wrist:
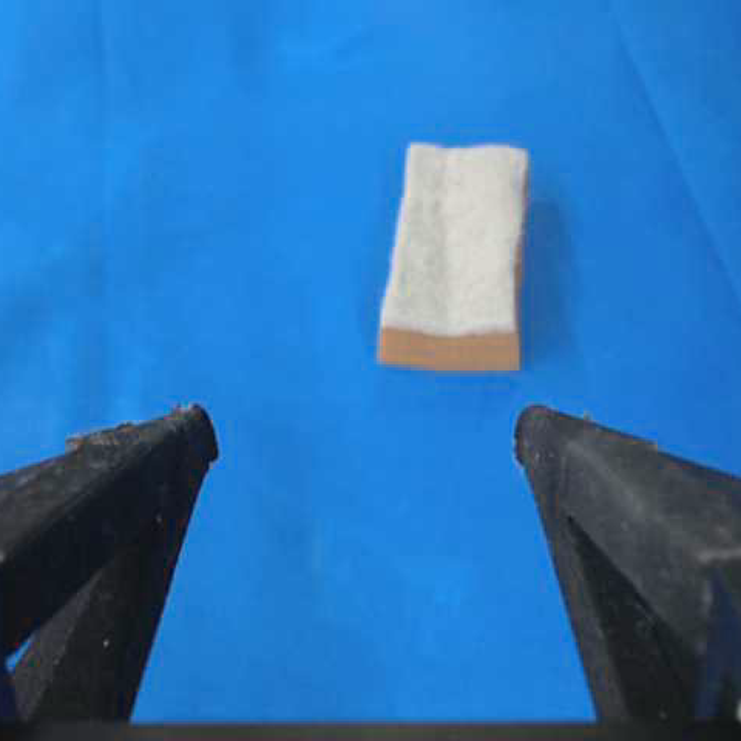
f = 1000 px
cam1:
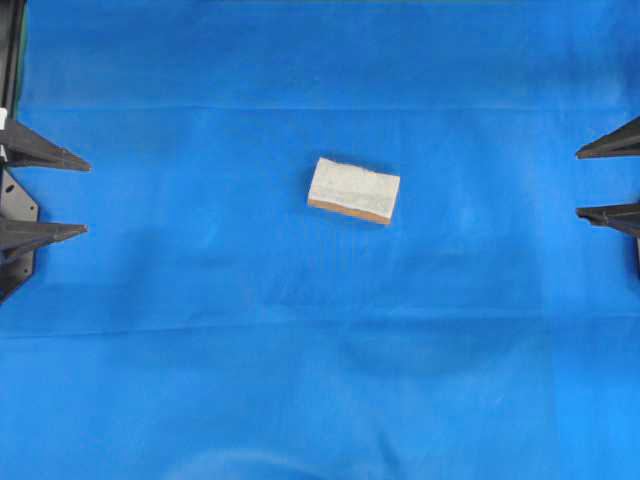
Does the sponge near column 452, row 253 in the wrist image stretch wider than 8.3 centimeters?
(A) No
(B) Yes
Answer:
(A)
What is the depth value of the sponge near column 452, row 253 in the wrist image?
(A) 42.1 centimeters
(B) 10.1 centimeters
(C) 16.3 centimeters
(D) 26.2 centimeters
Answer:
(A)
